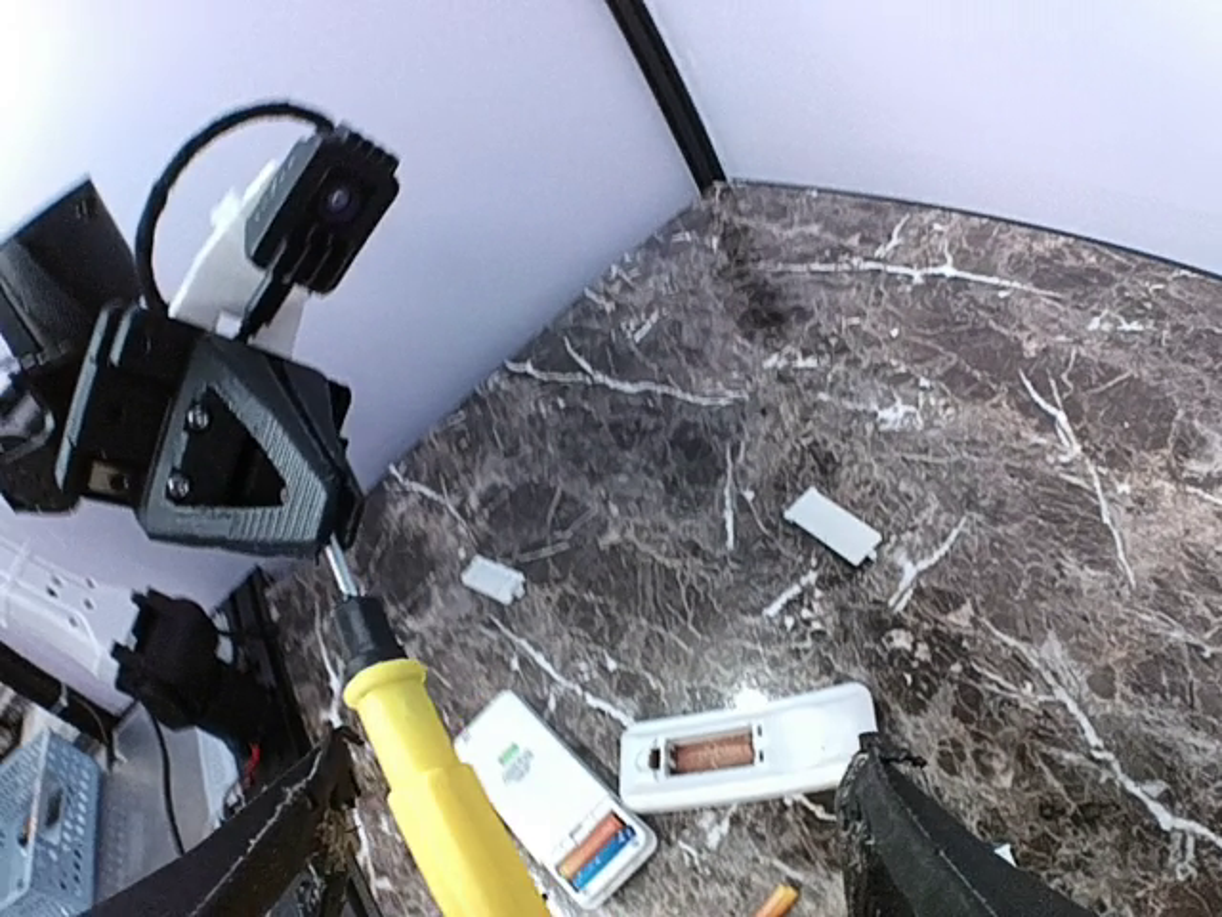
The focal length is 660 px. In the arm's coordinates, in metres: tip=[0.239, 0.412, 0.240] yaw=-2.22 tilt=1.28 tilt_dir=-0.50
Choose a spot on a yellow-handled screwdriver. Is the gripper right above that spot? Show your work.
Yellow-handled screwdriver: pixel (478, 877)
Going straight down, the gripper lands at: (820, 902)
Error right in the picture ≈ -0.032 m
Error up in the picture ≈ -0.011 m (measured in the arm's xy plane; from this camera angle, the point appears above the landing spot)
Picture right, in the arm's axes = (cos(yaw), sin(yaw)) = (cos(-2.22), sin(-2.22)) = (-0.605, -0.797)
Picture up, in the arm's axes = (-sin(yaw), cos(yaw)) = (0.797, -0.605)
Move = error right × picture right + error up × picture up = -0.032 × (-0.605, -0.797) + (-0.011) × (0.797, -0.605) = (0.011, 0.032) m
Target = tip + move = (0.239, 0.412) + (0.011, 0.032) = (0.250, 0.444) m
Distance to move = √(0.011² + 0.032²) = 0.034 m
Lined up (within 0.02 m)? 0.034 ≥ 0.02, so no
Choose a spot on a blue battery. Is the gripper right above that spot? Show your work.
Blue battery: pixel (587, 874)
Going straight down, the gripper lands at: (820, 902)
Error right in the picture ≈ -0.112 m
Error up in the picture ≈ 0.028 m
Picture right, in the arm's axes = (cos(yaw), sin(yaw)) = (cos(-2.22), sin(-2.22)) = (-0.605, -0.797)
Picture up, in the arm's axes = (-sin(yaw), cos(yaw)) = (0.797, -0.605)
Move = error right × picture right + error up × picture up = -0.112 × (-0.605, -0.797) + 0.028 × (0.797, -0.605) = (0.090, 0.072) m
Target = tip + move = (0.239, 0.412) + (0.090, 0.072) = (0.329, 0.484) m
Distance to move = √(0.090² + 0.072²) = 0.115 m
Lined up (within 0.02 m)? 0.115 ≥ 0.02, so no
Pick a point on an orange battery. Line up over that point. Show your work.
Orange battery: pixel (604, 831)
Going straight down, the gripper lands at: (820, 902)
Error right in the picture ≈ -0.102 m
Error up in the picture ≈ 0.050 m
Picture right, in the arm's axes = (cos(yaw), sin(yaw)) = (cos(-2.22), sin(-2.22)) = (-0.605, -0.797)
Picture up, in the arm's axes = (-sin(yaw), cos(yaw)) = (0.797, -0.605)
Move = error right × picture right + error up × picture up = -0.102 × (-0.605, -0.797) + 0.050 × (0.797, -0.605) = (0.102, 0.051) m
Target = tip + move = (0.239, 0.412) + (0.102, 0.051) = (0.341, 0.463) m
Distance to move = √(0.102² + 0.051²) = 0.114 m
Lined up before the move (within 0.02 m)? 0.114 ≥ 0.02, so no
